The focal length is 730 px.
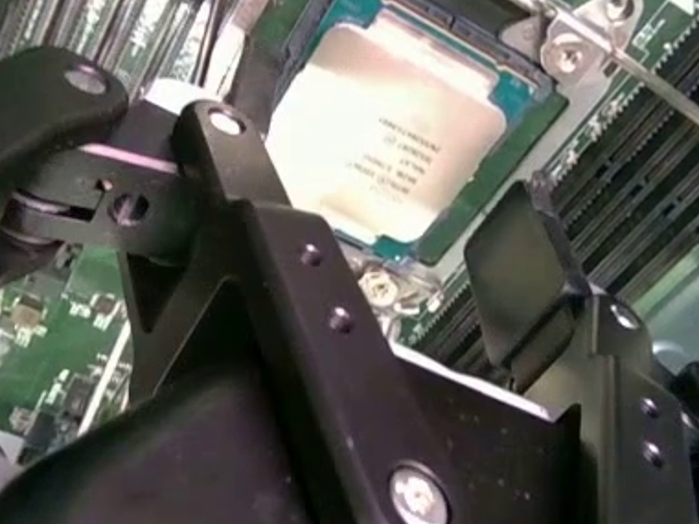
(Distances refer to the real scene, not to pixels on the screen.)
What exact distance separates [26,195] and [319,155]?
68mm

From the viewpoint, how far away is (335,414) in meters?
0.068

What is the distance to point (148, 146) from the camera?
0.107m

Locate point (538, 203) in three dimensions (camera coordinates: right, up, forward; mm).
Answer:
(36, 11, 138)

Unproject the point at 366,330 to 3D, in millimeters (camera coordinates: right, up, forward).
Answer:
(2, -7, 80)

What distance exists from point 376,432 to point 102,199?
0.056 meters

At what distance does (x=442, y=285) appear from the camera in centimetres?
18.4

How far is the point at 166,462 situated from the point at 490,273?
90 mm

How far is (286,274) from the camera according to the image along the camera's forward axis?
0.080 m

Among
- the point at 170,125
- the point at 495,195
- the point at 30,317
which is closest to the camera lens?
the point at 170,125

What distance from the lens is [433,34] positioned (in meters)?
0.140

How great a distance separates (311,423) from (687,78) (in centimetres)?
11.8

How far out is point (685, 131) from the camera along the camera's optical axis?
0.154m

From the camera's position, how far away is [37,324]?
19.2 centimetres

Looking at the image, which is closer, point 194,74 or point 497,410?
point 497,410

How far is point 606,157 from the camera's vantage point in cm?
15.7

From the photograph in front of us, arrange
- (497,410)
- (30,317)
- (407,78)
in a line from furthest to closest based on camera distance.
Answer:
(30,317) → (407,78) → (497,410)

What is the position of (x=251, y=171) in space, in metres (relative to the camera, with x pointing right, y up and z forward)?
(-0.014, 0.013, 0.101)

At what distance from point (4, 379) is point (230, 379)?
0.517 feet

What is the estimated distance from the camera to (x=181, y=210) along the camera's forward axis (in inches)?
4.26

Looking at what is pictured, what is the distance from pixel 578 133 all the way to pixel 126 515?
0.428ft

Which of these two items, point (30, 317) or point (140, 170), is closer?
point (140, 170)

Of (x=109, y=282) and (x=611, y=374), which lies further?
(x=109, y=282)
